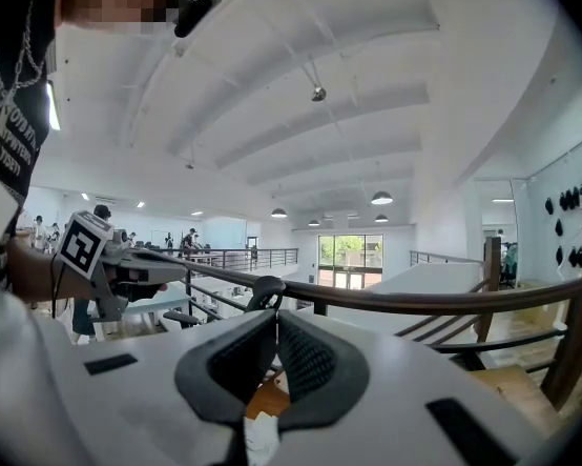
**Depth of the spot at pixel <279, 162> from the viewer, in metres? Tell me briefly.**
Approximately 4.43 m.

**How far off is the spot at pixel <346, 121> from whoever took this picture, in metres? Tell me briefly.**
Approximately 2.70 m.

**Who's closer to the camera, the spot at pixel <319, 166> or the spot at pixel <169, 137>? Tell me briefly.**
The spot at pixel <169, 137> is nearer the lens.

**Could you figure out which of the spot at pixel <230, 100> and the spot at pixel <278, 171> is farther away? Tell me briefly.**
Looks like the spot at pixel <278, 171>.

**Please report the distance between the lens and the spot at pixel <332, 142>. In metres, please. Tell me briefly.**
It's about 3.47 m away.

**How far is it from the spot at pixel <278, 171> over to the spot at pixel <169, 137>, in metres? Tell me briefly.**
~3.19 m

